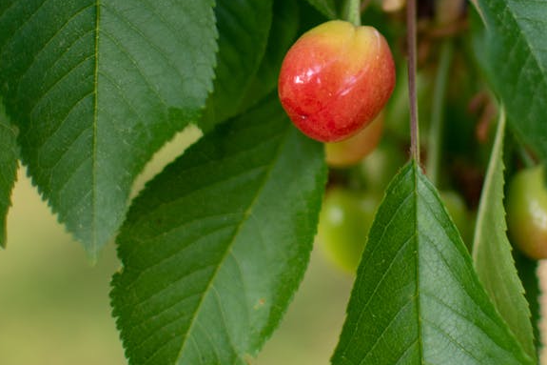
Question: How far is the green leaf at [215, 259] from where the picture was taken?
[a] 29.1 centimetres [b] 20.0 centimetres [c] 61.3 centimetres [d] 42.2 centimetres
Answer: [a]

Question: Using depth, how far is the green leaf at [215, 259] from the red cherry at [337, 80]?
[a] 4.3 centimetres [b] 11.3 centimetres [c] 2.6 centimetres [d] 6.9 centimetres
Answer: [a]

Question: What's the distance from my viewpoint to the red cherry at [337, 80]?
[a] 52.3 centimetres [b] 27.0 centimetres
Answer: [b]

